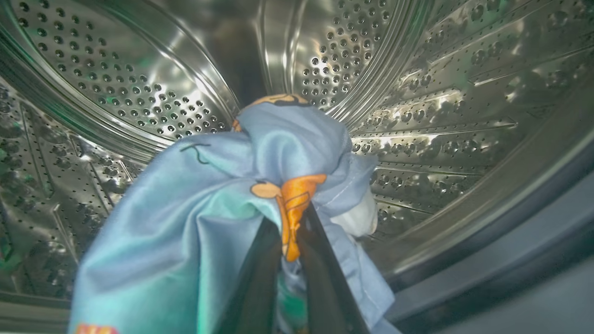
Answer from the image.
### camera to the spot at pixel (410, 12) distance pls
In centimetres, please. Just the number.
24.5

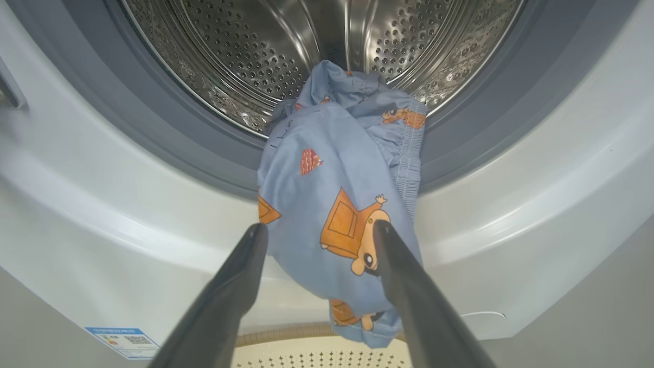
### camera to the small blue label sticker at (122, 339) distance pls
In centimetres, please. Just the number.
31.2

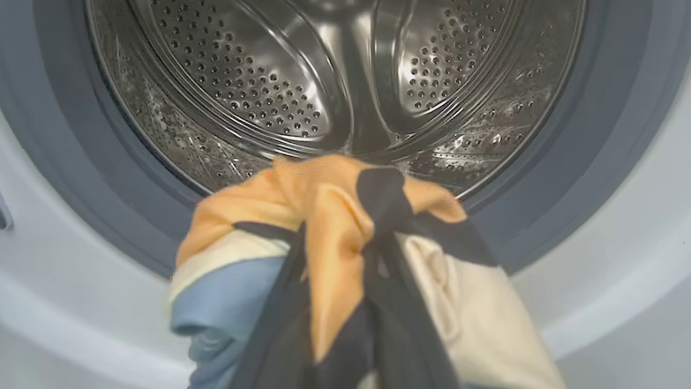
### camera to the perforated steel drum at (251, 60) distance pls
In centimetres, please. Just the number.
52.8

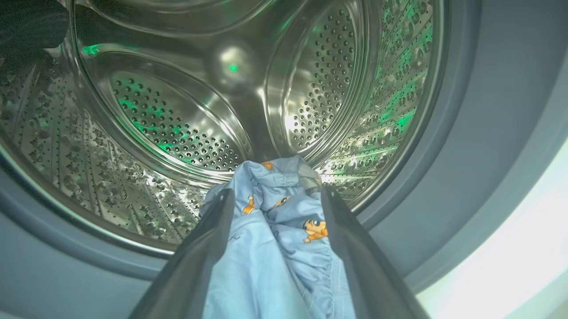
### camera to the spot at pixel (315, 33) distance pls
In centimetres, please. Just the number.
37.2

